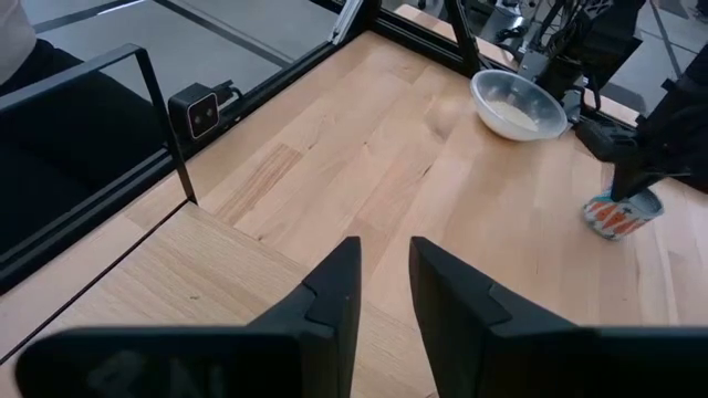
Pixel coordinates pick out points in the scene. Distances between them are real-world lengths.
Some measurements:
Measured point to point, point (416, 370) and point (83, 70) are 28.2 cm apart.
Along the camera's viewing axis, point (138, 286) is 25.4 cm out.
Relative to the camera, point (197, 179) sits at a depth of 38.1 cm.
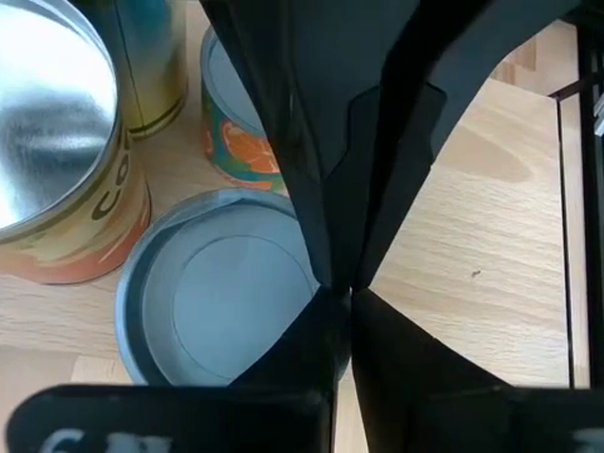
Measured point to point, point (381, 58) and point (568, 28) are 41.4 cm apart.
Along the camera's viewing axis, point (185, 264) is 11.5 cm out.
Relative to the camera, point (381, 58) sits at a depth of 6.5 cm.
